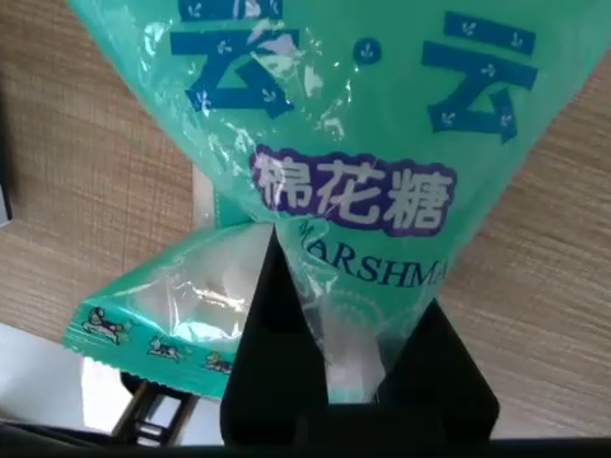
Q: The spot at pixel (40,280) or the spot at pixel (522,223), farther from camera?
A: spot at pixel (40,280)
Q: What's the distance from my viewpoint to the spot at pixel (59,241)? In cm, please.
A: 17.3
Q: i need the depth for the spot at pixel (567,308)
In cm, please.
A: 15.1
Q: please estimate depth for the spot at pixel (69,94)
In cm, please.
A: 14.2
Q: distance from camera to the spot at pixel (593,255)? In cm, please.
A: 14.1
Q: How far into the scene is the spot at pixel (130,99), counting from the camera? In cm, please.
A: 14.1
